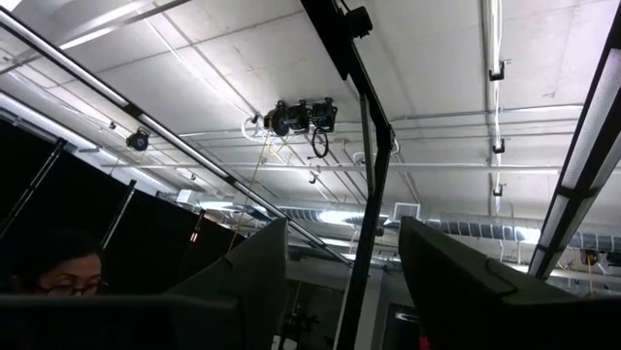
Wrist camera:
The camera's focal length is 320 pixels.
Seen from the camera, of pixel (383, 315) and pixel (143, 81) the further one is pixel (383, 315).
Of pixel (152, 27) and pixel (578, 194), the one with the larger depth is pixel (152, 27).
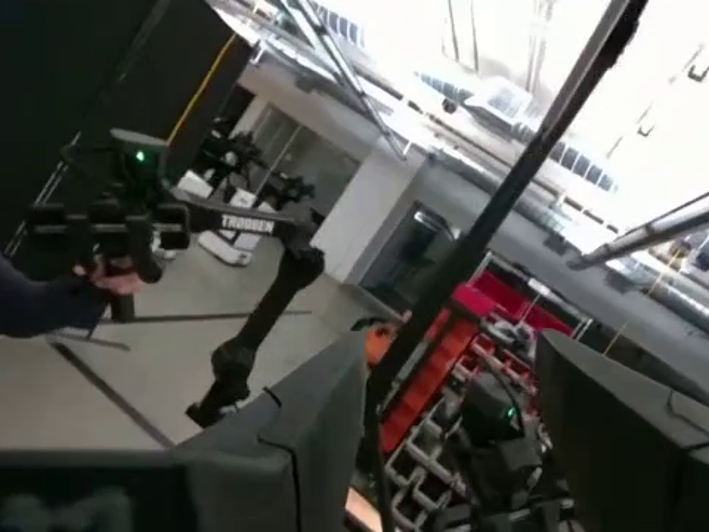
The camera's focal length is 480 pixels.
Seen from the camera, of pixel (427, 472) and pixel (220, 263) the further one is pixel (220, 263).
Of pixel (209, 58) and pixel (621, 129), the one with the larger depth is pixel (621, 129).
